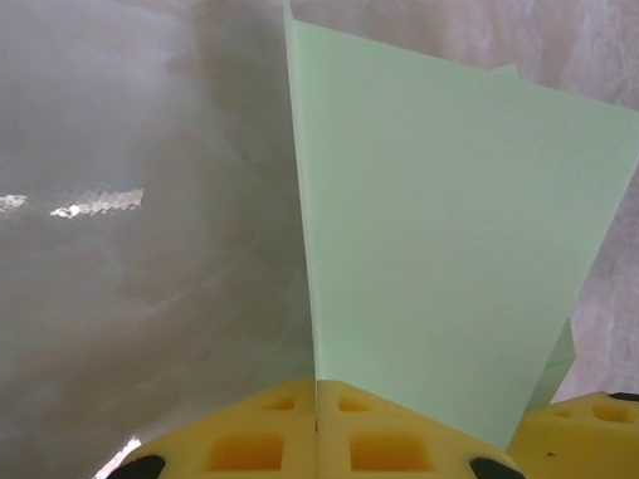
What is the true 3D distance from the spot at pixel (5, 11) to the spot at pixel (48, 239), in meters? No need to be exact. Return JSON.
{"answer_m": 0.04}
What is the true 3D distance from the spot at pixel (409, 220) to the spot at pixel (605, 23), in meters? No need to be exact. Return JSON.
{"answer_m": 0.23}
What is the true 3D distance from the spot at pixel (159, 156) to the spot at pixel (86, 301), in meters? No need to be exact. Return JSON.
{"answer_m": 0.03}
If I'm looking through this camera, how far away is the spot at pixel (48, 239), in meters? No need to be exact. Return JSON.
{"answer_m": 0.08}
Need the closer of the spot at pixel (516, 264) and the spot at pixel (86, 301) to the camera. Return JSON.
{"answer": "spot at pixel (86, 301)"}
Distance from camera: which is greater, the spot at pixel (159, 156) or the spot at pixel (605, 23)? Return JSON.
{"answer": "spot at pixel (605, 23)"}
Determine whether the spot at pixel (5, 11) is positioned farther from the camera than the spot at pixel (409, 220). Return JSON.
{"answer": false}
